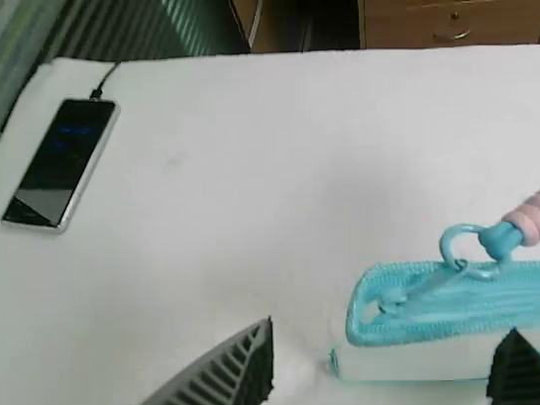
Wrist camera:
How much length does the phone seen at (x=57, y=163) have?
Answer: I'd say 0.146 m.
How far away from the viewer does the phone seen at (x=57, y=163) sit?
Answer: The depth is 0.429 m.
